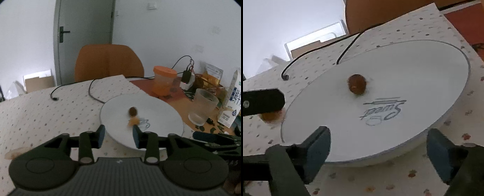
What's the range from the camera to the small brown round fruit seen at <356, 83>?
0.32 m
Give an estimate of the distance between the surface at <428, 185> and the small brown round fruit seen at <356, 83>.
0.17 m
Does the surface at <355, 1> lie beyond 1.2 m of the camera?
no
